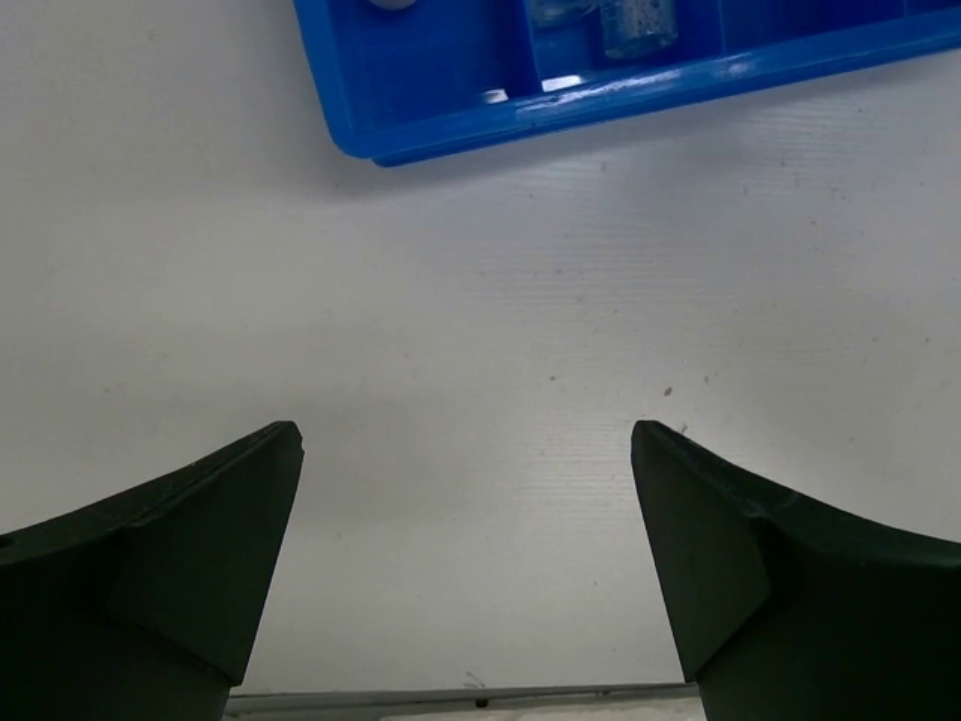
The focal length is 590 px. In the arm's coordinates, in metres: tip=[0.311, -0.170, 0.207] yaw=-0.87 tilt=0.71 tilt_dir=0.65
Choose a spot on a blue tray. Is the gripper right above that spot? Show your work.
Blue tray: pixel (431, 78)
Spot straight below the gripper: (460, 337)
Offset right in the image ≈ -0.013 m
Offset up in the image ≈ 0.139 m
Image right, in the arm's axes = (cos(yaw), sin(yaw)) = (cos(-0.87), sin(-0.87)) = (0.645, -0.764)
Image up, in the arm's axes = (-sin(yaw), cos(yaw)) = (0.764, 0.645)
Move = offset right · image right + offset up · image up = -0.013 · (0.645, -0.764) + 0.139 · (0.764, 0.645) = (0.098, 0.100) m
Goal = tip + move = (0.311, -0.170) + (0.098, 0.100) = (0.409, -0.070) m
Length of the move = √(0.098² + 0.100²) = 0.140 m
Lined up (within 0.02 m)? 0.140 ≥ 0.02, so no
